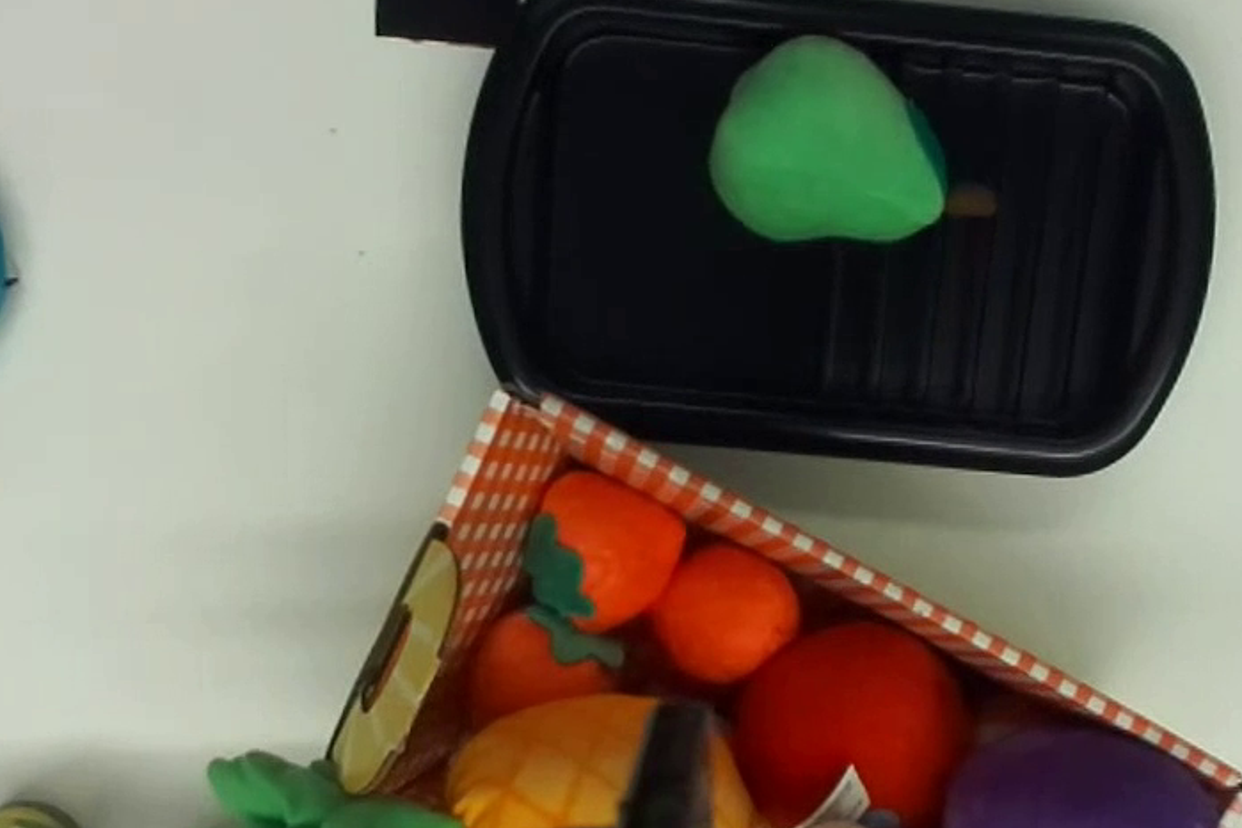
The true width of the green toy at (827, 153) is 7.4 centimeters.
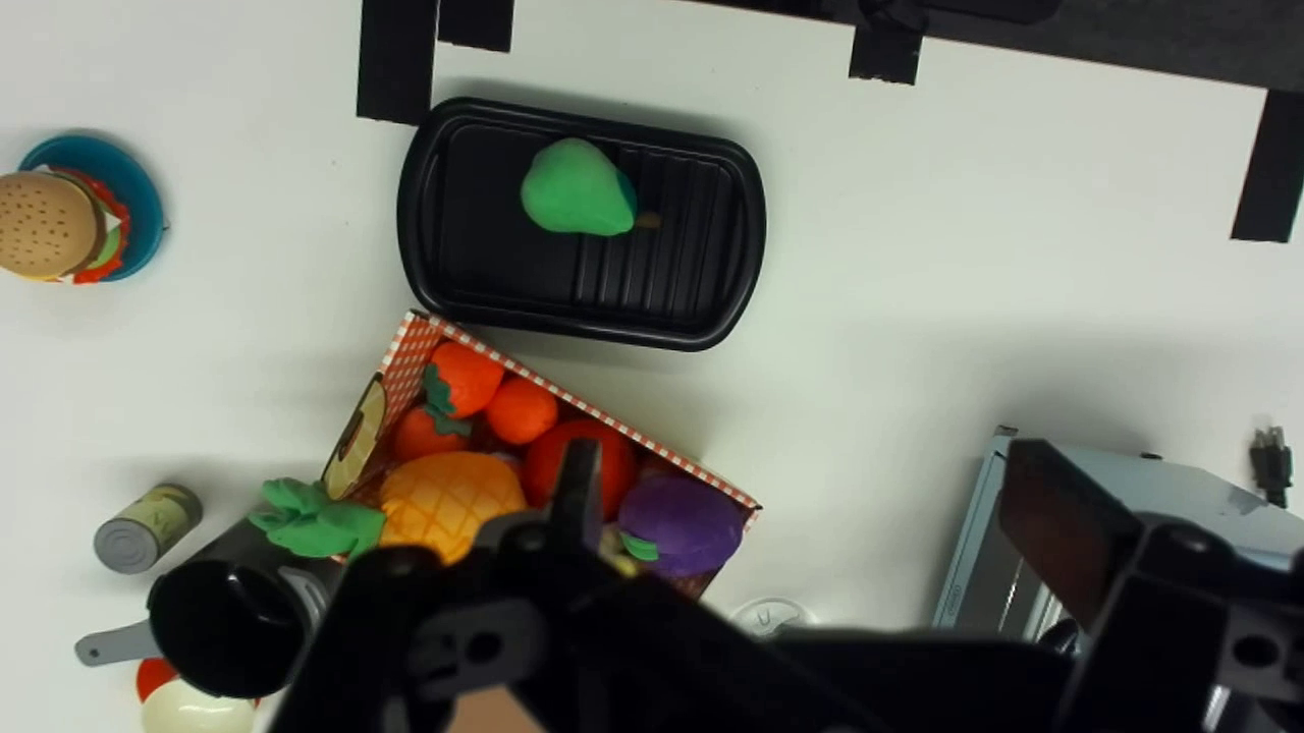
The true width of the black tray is 15.3 centimeters.
